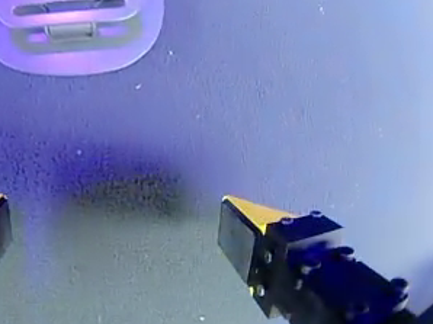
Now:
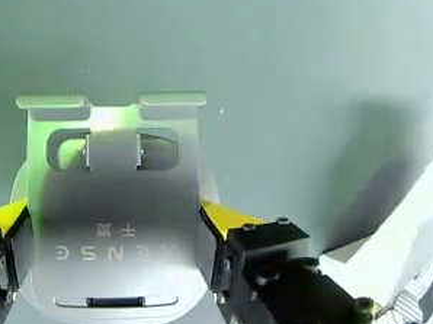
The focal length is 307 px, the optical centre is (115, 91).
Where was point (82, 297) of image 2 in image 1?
moved
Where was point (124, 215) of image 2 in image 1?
moved
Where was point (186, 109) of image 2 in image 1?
moved
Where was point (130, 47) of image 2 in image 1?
[205, 248]
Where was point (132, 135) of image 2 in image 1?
moved
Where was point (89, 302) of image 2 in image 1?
moved
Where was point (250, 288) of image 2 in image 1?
on the gripper
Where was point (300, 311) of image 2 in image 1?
on the gripper
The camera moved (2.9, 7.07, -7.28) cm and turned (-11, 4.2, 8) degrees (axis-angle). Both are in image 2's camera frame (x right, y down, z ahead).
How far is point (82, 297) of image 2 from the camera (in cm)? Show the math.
In image 1: it moved, so can't triangulate
Estimated depth: about 9.2 cm
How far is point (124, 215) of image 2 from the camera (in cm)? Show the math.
In image 1: it moved, so can't triangulate
Estimated depth: about 9.7 cm
